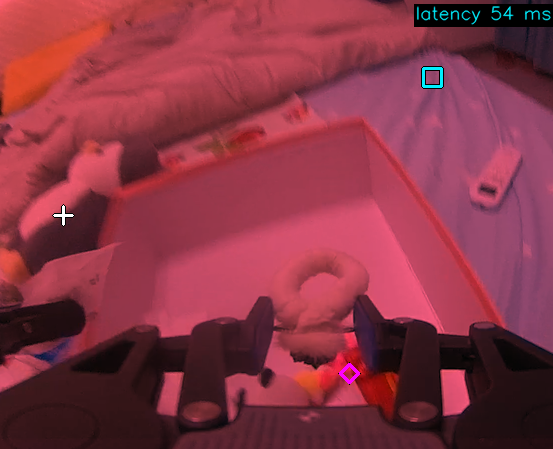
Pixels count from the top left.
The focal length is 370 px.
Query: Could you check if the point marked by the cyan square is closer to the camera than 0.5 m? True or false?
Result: false
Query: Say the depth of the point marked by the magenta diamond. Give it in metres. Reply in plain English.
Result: The camera is separated from the point marked by the magenta diamond by 0.312 m.
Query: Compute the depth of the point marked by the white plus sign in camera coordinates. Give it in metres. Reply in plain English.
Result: Looking through the camera, the point marked by the white plus sign is about 0.456 m away.
